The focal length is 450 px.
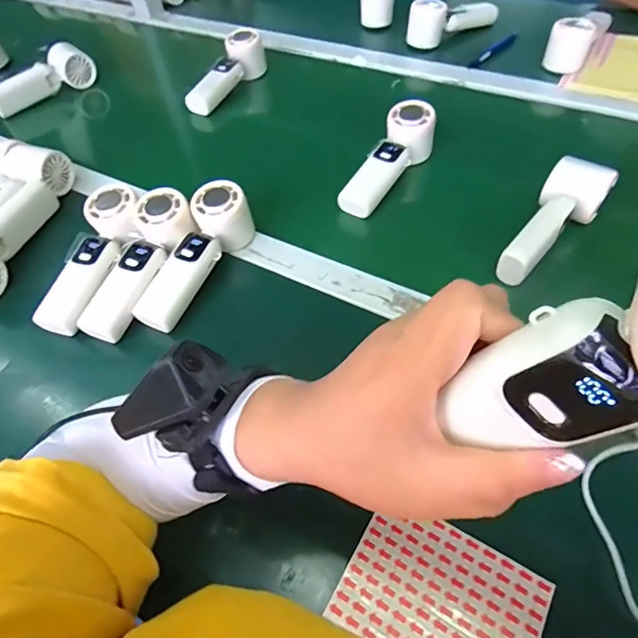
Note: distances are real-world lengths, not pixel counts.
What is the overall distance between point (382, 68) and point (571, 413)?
716 mm

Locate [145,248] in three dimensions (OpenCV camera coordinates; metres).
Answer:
(-0.177, -0.072, 0.459)

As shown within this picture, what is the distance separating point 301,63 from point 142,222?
0.445 meters

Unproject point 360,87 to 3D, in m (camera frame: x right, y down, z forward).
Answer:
(0.067, -0.376, 0.731)

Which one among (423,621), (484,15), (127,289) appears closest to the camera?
(423,621)

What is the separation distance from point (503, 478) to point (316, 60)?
0.748m

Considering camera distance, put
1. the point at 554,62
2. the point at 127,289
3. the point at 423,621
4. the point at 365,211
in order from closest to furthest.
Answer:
the point at 423,621 → the point at 127,289 → the point at 365,211 → the point at 554,62

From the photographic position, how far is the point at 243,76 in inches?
27.81

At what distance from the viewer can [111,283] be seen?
0.443 m

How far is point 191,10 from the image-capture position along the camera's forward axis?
0.956 meters

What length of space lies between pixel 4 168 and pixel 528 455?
0.642 metres

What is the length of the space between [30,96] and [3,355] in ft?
1.633

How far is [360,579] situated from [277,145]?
0.647 m

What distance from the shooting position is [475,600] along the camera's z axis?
29.1 cm

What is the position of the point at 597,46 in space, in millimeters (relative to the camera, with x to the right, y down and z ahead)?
(433, -423, 700)

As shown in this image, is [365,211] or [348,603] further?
[365,211]

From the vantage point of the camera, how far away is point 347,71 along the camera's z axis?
729 millimetres

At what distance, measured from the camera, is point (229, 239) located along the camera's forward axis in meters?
0.478

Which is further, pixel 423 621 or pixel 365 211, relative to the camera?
pixel 365 211

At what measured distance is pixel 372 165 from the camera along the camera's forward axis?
0.522 m

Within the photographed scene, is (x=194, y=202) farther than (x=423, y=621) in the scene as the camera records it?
Yes

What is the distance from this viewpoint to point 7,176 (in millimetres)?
544

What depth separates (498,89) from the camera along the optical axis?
0.682m
